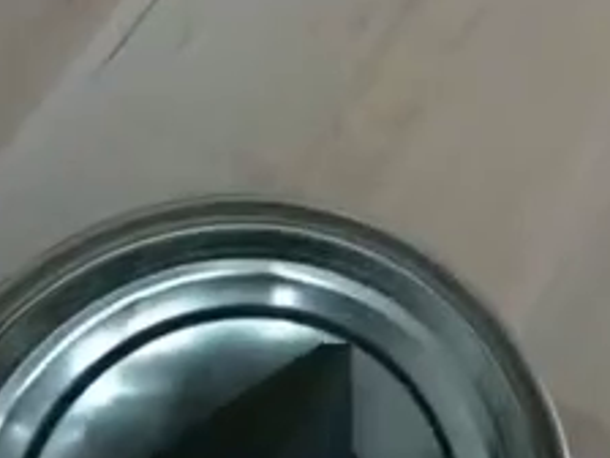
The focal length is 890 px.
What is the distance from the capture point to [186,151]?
167mm

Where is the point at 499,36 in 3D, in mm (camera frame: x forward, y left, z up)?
(179, -40, 39)

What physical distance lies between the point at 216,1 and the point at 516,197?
6.8 centimetres

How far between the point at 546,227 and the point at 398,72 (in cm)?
4.2

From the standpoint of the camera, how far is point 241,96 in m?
0.17

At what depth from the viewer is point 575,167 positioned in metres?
0.17

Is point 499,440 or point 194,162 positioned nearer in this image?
point 499,440

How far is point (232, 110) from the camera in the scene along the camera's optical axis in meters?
0.17

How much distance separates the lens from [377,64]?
17.5 centimetres

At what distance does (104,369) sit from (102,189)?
54mm

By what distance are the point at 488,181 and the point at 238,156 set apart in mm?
48

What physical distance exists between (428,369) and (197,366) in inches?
1.20

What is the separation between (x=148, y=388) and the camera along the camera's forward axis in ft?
0.39

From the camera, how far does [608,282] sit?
6.65 inches

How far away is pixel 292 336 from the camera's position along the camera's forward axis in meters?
0.12

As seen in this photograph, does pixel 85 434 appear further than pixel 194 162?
No

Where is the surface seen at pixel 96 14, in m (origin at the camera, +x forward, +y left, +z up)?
(0.172, 0.037, 0.039)

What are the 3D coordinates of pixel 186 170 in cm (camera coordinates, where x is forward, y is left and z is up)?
(16.7, 2.0, 1.1)

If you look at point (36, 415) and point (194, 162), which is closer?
point (36, 415)

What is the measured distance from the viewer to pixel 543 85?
177 millimetres

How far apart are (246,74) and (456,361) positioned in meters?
0.08
